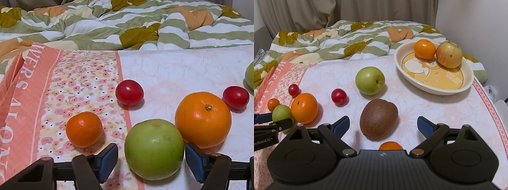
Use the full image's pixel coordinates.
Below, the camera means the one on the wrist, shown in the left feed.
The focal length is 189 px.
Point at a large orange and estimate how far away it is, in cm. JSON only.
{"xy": [203, 119], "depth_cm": 16.4}
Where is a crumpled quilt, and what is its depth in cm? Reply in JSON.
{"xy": [101, 25], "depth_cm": 72.8}
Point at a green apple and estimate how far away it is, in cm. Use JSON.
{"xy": [154, 149], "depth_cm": 13.3}
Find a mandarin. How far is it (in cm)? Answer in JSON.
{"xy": [84, 129], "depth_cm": 16.6}
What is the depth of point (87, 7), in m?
0.880
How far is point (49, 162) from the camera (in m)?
0.089
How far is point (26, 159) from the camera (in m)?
0.164
